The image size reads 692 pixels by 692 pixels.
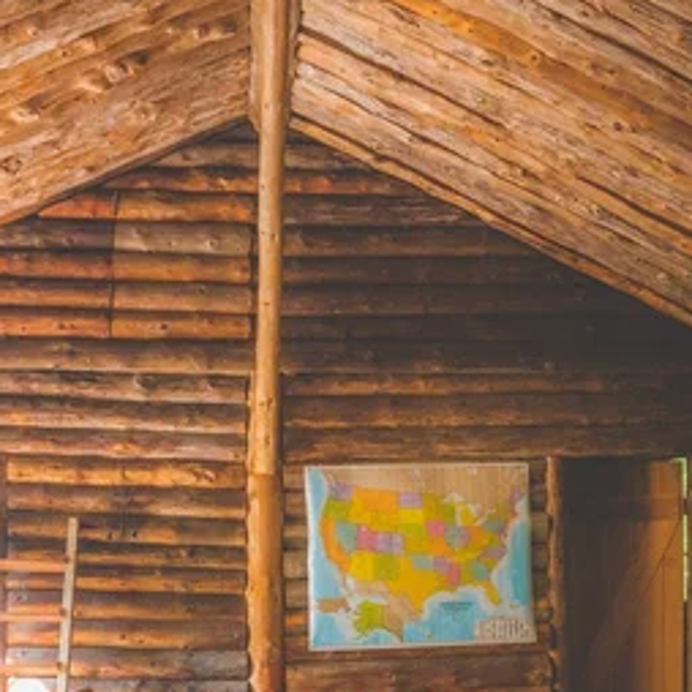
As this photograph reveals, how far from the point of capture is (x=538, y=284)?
754 centimetres

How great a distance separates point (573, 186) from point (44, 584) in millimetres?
4219

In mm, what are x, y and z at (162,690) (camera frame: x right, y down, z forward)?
(-1250, 2340, 6996)

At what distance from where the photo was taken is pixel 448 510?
7312 mm

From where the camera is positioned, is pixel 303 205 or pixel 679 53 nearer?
pixel 679 53

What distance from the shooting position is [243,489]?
728cm

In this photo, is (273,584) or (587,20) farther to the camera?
(273,584)

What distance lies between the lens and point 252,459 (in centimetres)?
710

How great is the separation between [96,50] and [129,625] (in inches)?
146

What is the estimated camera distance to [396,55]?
228 inches

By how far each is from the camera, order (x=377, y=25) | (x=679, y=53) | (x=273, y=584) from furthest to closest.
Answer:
(x=273, y=584), (x=377, y=25), (x=679, y=53)

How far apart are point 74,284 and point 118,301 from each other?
318mm

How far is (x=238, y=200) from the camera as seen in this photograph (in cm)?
737

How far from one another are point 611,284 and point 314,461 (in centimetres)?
234

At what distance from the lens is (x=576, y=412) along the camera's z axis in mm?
7473

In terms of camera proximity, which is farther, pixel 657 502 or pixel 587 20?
pixel 657 502

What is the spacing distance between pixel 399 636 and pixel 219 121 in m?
3.62

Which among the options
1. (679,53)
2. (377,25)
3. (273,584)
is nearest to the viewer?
(679,53)

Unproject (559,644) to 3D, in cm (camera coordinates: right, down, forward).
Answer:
(149, 208, 734)

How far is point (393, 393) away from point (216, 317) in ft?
4.29

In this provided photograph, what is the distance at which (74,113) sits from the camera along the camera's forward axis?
6019 millimetres

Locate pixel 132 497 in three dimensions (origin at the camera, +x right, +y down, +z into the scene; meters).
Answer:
(-1.47, 1.04, 7.24)

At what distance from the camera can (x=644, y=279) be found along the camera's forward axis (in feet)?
23.5
